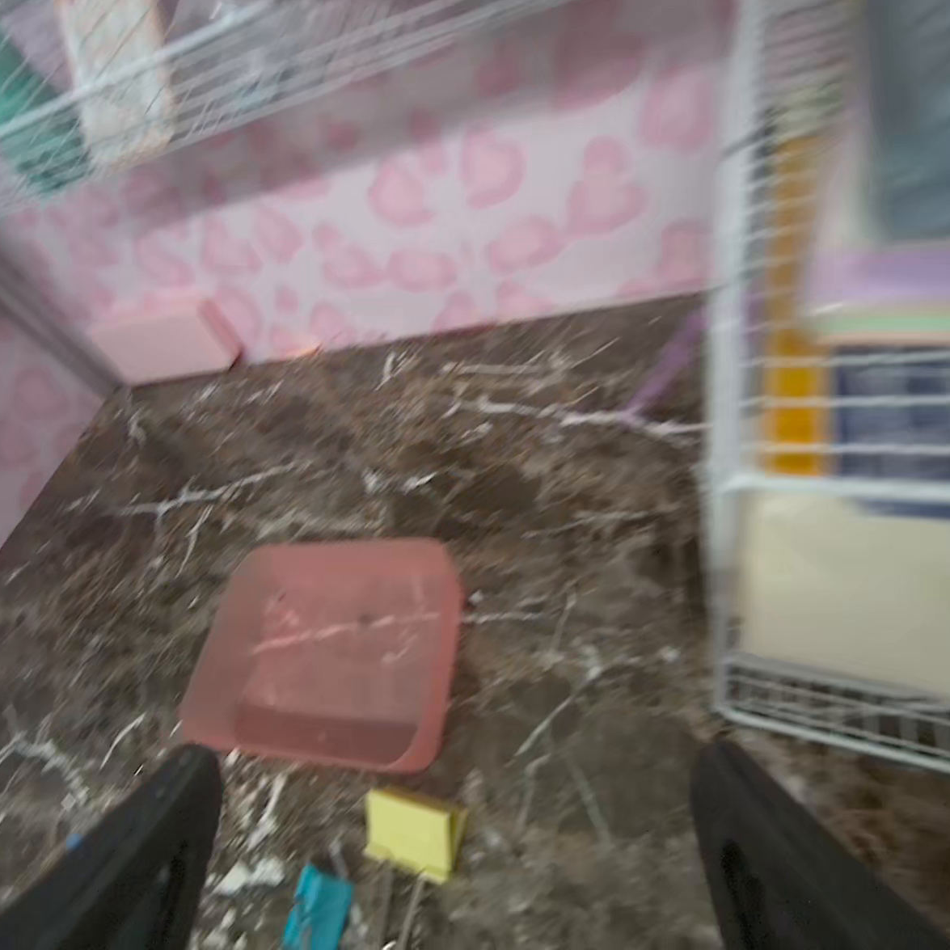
(1) Looking at this picture, how long is the yellow clip at pixel x=414, y=823?
[A] 20.3 cm
[B] 39.6 cm
[C] 5.3 cm
[D] 10.4 cm
Solution: C
(2) Let me know the depth of the yellow clip at pixel x=414, y=823.
[A] 28.8 cm
[B] 17.3 cm
Solution: A
